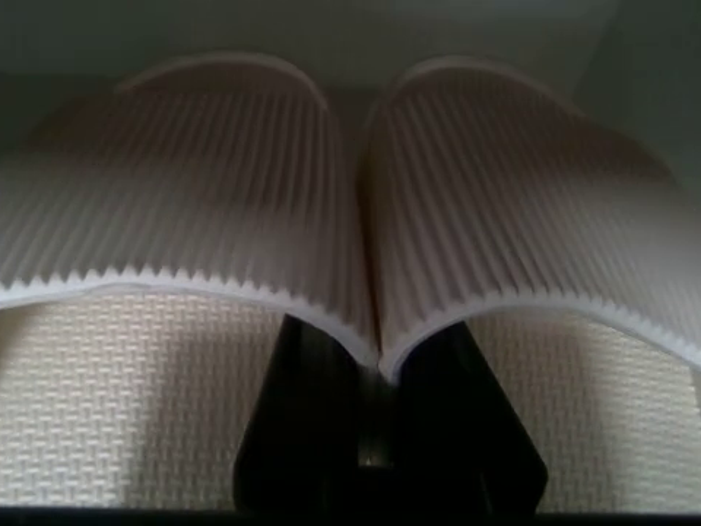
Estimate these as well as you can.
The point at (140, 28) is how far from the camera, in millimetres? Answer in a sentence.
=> The point at (140, 28) appears at a camera distance of 253 mm.
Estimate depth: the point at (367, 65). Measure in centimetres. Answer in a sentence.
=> Relative to the camera, the point at (367, 65) sits at a depth of 27.5 cm.
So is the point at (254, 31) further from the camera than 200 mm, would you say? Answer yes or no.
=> Yes.
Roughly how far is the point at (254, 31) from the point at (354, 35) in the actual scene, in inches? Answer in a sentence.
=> The point at (254, 31) and the point at (354, 35) sit about 2.2 in from each other.
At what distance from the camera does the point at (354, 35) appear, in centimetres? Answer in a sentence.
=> The distance between the lens and the point at (354, 35) is 26.4 cm.
